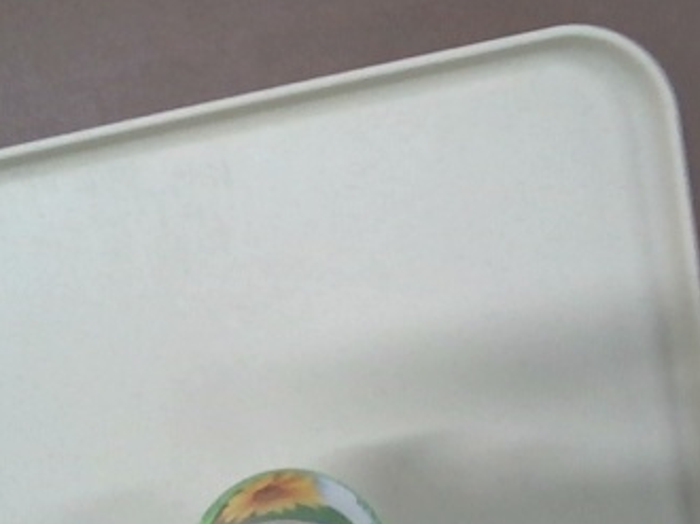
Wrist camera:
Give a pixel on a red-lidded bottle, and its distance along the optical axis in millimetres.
This photo doesn't show any red-lidded bottle.

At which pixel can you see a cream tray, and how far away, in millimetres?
column 291, row 270, 286 mm

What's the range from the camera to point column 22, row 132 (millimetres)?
289 mm.

